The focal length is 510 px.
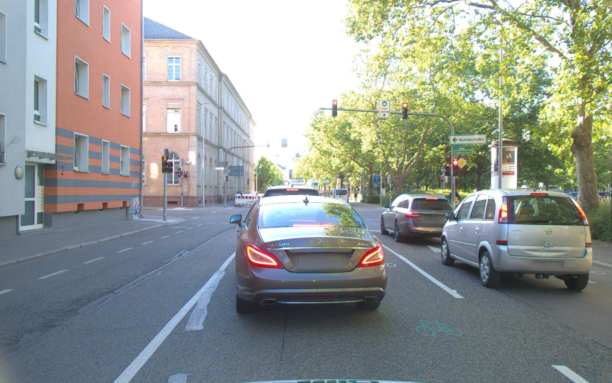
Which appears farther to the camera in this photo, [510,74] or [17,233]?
[510,74]

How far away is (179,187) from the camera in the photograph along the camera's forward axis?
44.1m

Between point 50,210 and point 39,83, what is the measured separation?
13.4 ft

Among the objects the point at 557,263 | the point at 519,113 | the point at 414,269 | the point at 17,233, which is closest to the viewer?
the point at 557,263

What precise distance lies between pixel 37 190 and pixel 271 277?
14.8m

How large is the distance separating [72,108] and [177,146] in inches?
993

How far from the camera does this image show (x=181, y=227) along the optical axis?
71.5ft

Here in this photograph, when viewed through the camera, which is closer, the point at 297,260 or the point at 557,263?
the point at 297,260

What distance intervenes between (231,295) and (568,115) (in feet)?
50.8

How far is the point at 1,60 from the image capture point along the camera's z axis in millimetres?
14674

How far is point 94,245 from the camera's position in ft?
49.6

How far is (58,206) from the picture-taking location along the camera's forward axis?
17.9m

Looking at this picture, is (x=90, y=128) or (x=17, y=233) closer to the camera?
(x=17, y=233)

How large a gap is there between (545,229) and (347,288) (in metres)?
4.13

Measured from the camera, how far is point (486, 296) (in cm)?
773

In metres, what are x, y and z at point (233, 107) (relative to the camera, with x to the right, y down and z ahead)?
(-10.02, -9.95, 66.49)

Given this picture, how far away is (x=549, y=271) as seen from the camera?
26.4 feet

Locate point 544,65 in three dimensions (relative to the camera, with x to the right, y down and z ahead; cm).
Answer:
(853, -428, 1884)

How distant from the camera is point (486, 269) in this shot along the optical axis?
28.8ft

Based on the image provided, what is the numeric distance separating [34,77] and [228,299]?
1269 centimetres

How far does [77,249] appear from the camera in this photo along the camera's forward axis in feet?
46.0

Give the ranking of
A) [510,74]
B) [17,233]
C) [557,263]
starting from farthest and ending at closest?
1. [510,74]
2. [17,233]
3. [557,263]

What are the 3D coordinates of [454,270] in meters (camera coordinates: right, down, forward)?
(2.92, 1.58, 10.46)
